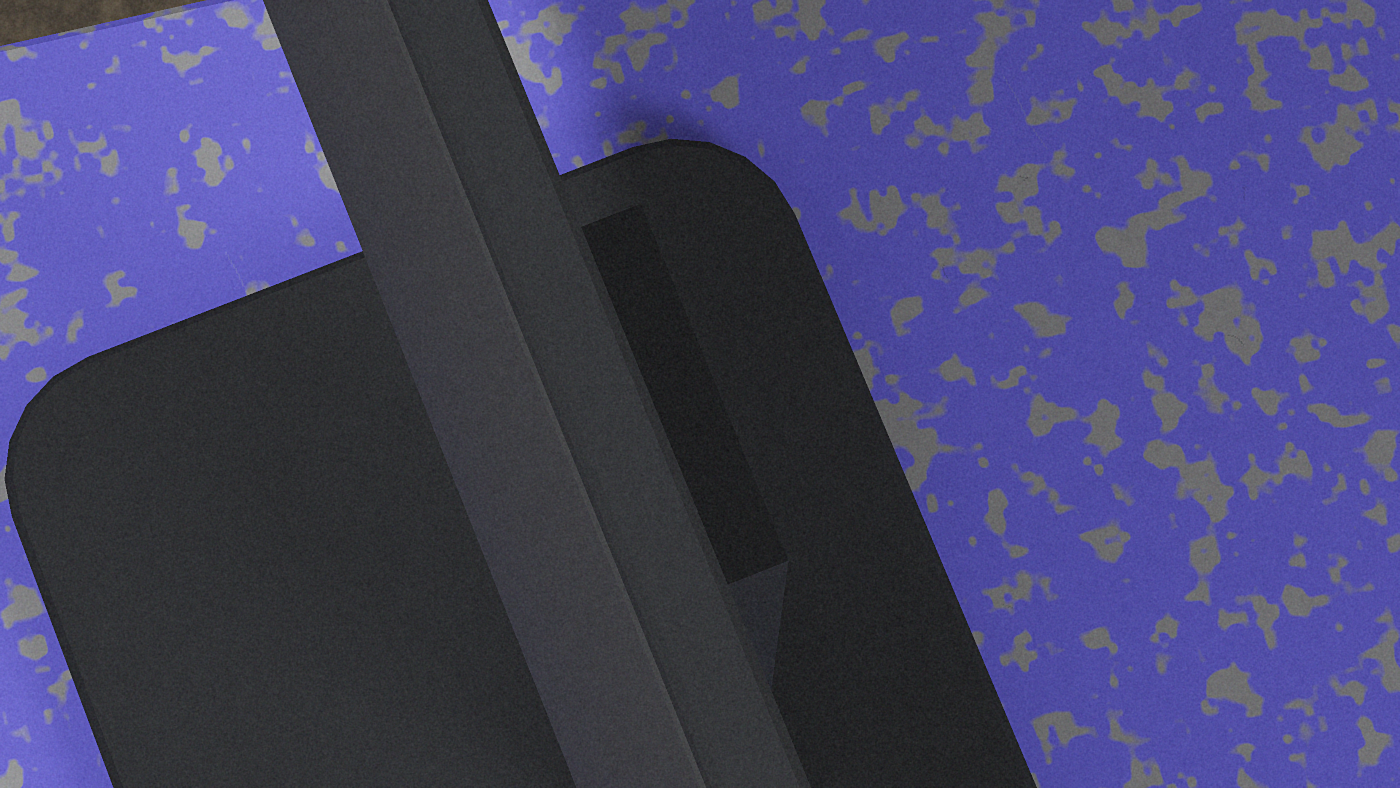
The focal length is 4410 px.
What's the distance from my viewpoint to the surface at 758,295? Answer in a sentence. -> From the look of it, the surface at 758,295 is 0.896 m from the camera.
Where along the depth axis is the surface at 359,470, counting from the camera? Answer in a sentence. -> From where the picture was taken, the surface at 359,470 is about 0.887 m away.
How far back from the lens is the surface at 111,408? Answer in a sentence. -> The surface at 111,408 appears at a camera distance of 0.890 m.
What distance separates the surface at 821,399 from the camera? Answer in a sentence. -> The estimated depth of the surface at 821,399 from the camera is 0.891 m.
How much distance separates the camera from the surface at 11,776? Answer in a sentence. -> From the look of it, the surface at 11,776 is 0.883 m from the camera.
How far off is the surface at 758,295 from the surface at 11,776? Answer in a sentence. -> Measured in 3D, the distance from the surface at 11,776 to the surface at 758,295 is 0.179 m.
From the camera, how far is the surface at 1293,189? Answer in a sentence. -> From the viewpoint of this photo, the surface at 1293,189 is 0.912 m away.
